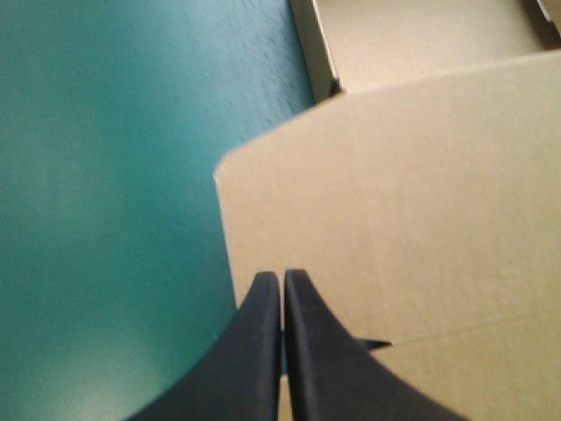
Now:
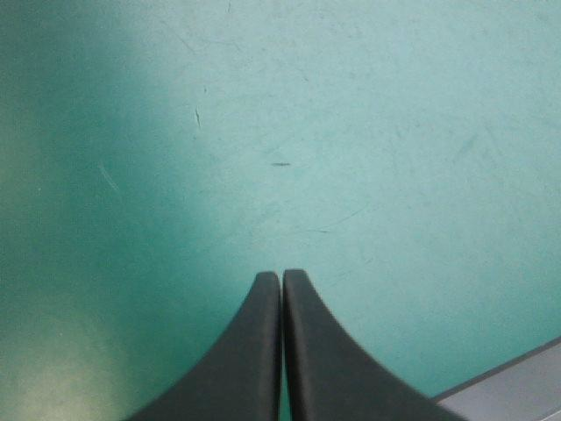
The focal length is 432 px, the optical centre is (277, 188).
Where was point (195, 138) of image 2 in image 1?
hidden
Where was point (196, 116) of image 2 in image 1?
hidden
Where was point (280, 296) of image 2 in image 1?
on the gripper
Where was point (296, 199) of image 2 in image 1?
hidden
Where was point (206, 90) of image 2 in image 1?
hidden
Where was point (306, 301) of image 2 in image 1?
on the gripper
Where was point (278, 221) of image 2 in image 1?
hidden
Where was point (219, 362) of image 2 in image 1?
on the gripper
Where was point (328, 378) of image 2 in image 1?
on the gripper
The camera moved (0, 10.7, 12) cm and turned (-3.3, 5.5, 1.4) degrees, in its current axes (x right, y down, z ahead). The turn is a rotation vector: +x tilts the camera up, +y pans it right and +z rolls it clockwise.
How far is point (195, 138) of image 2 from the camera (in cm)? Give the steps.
Same point in image 1: hidden, so can't triangulate
Estimated depth ≈ 21.6 cm
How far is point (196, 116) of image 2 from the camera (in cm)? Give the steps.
Same point in image 1: hidden, so can't triangulate
Estimated depth ≈ 21.8 cm
